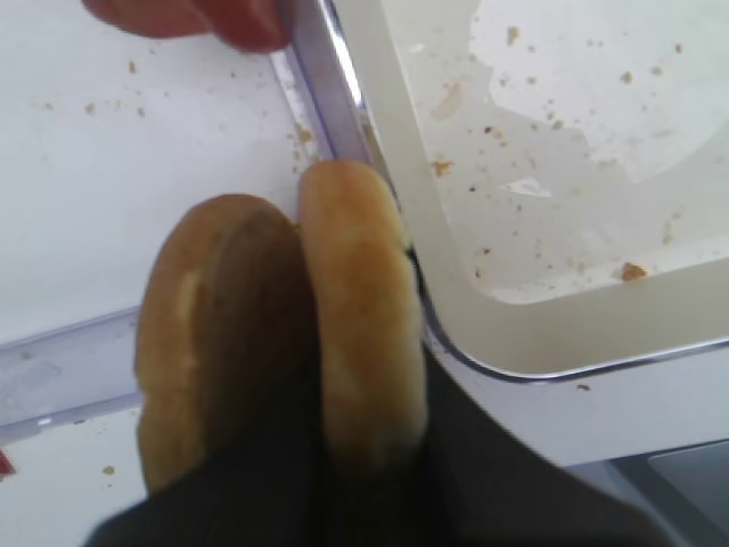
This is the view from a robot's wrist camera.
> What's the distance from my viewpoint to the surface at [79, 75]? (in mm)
About 154 millimetres
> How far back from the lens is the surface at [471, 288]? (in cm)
About 16.6 centimetres
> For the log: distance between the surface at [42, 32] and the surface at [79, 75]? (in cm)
About 1.3 centimetres
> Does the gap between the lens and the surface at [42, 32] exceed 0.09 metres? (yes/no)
Yes
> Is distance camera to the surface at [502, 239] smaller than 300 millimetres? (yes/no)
Yes
